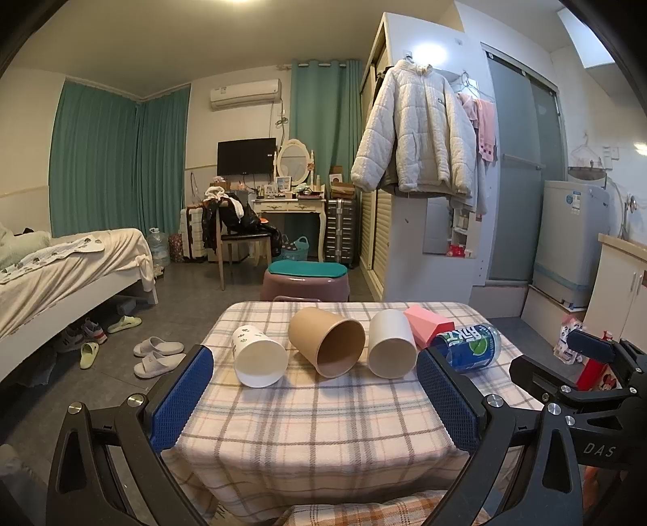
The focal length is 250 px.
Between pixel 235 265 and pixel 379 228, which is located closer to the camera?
pixel 379 228

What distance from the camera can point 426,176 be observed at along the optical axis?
3.444 ft

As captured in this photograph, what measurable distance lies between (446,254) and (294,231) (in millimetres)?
1738

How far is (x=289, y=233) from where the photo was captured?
274.4 centimetres

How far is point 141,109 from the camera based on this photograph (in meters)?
2.47

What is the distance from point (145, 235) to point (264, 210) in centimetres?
213.4

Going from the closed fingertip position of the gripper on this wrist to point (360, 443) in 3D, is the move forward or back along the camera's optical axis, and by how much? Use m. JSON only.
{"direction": "forward", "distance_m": 0.092}

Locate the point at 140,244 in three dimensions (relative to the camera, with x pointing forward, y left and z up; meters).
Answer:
(1.393, 1.192, 0.226)

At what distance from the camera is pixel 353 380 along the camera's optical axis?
1.072ft

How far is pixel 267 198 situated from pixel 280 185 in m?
0.28

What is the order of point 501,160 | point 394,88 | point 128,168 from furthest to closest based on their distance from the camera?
point 128,168
point 501,160
point 394,88

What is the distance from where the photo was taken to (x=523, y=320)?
1.42 metres

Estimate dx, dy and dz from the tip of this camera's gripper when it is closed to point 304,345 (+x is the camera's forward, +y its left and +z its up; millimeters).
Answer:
(202, 13, -59)

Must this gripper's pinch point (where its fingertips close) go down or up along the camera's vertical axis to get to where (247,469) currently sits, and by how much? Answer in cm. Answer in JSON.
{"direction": "down", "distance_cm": 16.8}

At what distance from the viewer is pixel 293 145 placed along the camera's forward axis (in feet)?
8.31

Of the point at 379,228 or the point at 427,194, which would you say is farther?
the point at 379,228

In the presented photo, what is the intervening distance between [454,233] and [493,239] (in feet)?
0.96

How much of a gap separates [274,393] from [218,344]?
156 mm

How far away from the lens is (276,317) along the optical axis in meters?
0.50

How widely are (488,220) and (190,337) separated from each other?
1.95m

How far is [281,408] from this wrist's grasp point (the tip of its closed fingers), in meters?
0.20

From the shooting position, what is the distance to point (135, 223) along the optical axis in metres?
3.00

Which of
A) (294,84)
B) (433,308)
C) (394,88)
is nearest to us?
(433,308)

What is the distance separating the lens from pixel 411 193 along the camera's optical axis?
119.0cm

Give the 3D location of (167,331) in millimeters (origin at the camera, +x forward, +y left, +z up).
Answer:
(1315, 900, -331)

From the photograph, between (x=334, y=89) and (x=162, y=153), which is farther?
(x=162, y=153)

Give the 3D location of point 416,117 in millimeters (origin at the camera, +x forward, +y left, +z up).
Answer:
(959, -500, 777)
